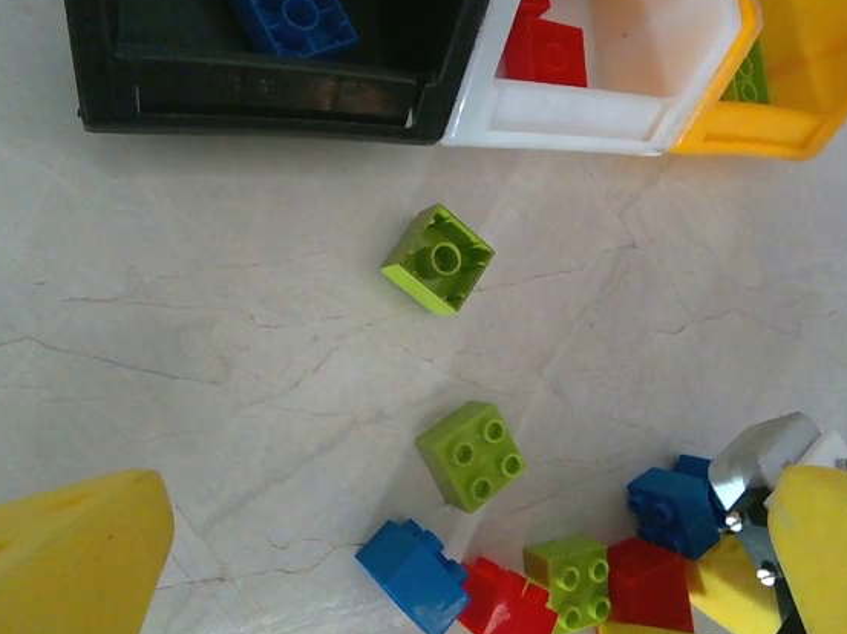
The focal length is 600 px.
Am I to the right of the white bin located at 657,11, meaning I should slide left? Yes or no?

no

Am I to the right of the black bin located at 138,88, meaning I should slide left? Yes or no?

yes

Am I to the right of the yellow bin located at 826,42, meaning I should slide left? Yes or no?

no

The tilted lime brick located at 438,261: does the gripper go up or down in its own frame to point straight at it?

down

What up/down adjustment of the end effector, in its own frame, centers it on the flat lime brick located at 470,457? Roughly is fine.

down 9 centimeters

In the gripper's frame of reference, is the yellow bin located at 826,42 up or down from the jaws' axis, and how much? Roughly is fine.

up 4 centimeters

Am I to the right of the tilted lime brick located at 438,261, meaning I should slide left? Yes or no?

yes

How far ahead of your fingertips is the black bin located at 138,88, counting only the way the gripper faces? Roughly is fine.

12 centimeters

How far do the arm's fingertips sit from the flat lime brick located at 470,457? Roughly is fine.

14 centimeters

